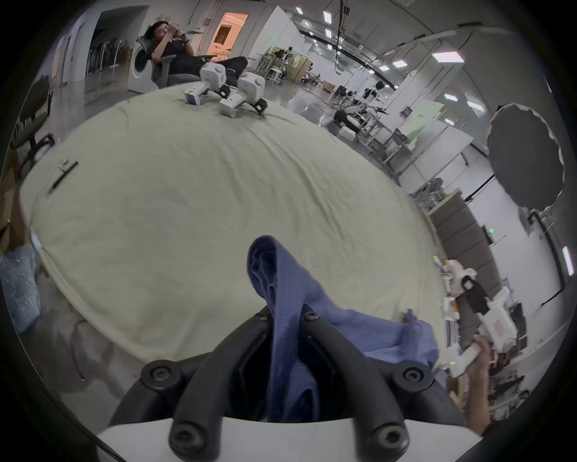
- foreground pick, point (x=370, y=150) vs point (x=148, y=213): point (x=148, y=213)
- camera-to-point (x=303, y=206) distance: 40 cm
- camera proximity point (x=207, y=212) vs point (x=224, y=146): point (x=207, y=212)
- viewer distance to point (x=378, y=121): 310 cm
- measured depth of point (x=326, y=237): 38 cm
